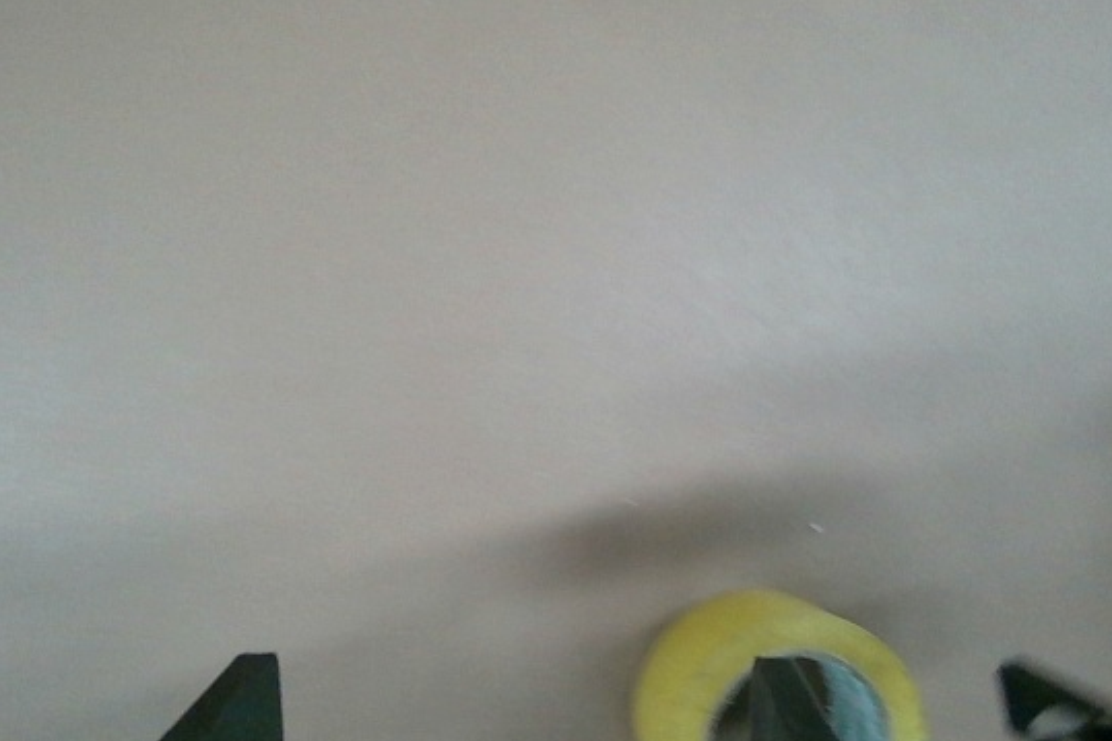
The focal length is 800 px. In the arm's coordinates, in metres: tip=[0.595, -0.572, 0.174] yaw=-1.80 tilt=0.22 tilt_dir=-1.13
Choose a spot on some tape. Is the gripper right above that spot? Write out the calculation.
Tape: at (698, 661)
Spot straight below the gripper: (470, 567)
Error right in the picture ≈ 0.088 m
Error up in the picture ≈ -0.035 m
Picture right, in the arm's axes = (cos(yaw), sin(yaw)) = (cos(-1.80), sin(-1.80)) = (-0.227, -0.974)
Picture up, in the arm's axes = (-sin(yaw), cos(yaw)) = (0.974, -0.227)
Move = error right × picture right + error up × picture up = 0.088 × (-0.227, -0.974) + (-0.035) × (0.974, -0.227) = (-0.054, -0.078) m
Target = tip + move = (0.595, -0.572) + (-0.054, -0.078) = (0.541, -0.650) m
Distance to move = √((-0.054)² + (-0.078)²) = 0.095 m
Lined up (within 0.02 m)? 0.095 ≥ 0.02, so no
